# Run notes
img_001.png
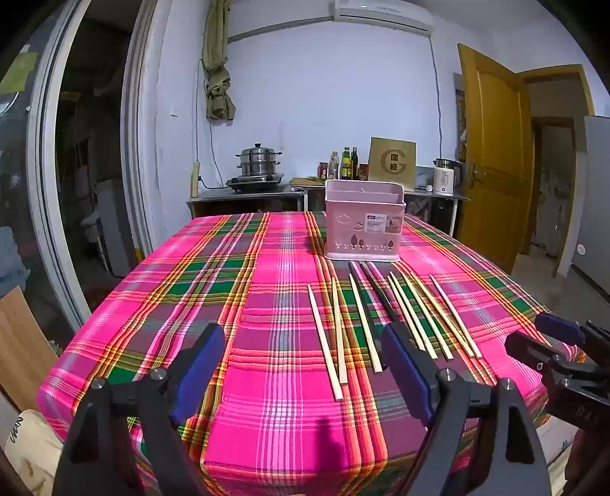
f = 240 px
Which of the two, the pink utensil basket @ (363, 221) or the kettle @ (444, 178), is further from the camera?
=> kettle
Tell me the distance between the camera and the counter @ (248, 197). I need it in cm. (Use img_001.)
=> 129
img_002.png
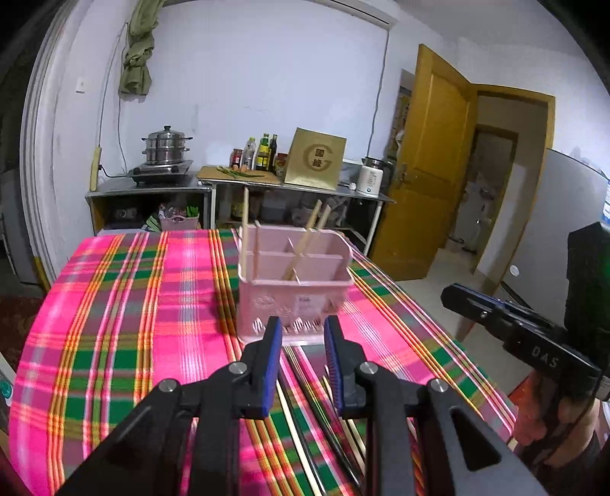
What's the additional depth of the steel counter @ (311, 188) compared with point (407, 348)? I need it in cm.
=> 87
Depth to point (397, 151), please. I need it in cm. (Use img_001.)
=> 117
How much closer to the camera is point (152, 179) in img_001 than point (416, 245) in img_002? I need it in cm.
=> 81
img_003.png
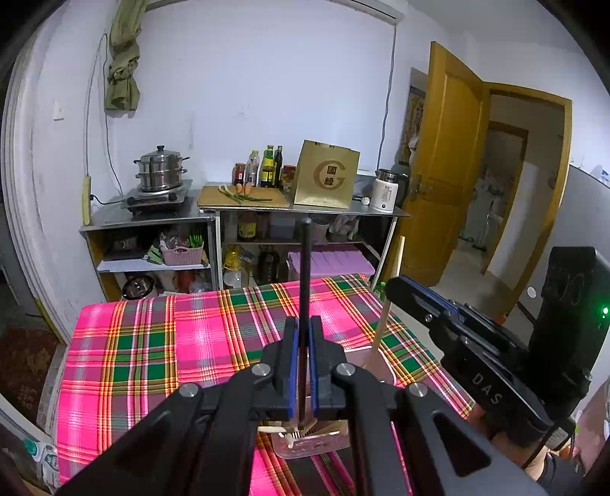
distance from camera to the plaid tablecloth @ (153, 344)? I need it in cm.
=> 37
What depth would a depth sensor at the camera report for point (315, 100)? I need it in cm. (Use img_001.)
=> 145
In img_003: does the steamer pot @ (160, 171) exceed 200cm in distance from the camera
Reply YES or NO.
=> NO.
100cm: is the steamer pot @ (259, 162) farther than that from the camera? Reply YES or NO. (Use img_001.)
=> YES.
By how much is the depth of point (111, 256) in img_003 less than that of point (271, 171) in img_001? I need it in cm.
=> 48
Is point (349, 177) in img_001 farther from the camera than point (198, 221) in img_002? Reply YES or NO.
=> YES.
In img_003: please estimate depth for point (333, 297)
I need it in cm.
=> 59
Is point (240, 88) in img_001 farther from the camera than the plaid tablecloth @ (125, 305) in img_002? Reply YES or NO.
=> YES.
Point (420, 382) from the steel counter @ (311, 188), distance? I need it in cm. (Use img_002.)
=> 110
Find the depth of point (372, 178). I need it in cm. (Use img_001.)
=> 129
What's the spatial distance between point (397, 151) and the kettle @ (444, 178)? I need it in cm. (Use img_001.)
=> 36
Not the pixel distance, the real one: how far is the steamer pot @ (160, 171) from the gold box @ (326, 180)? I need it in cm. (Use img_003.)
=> 81
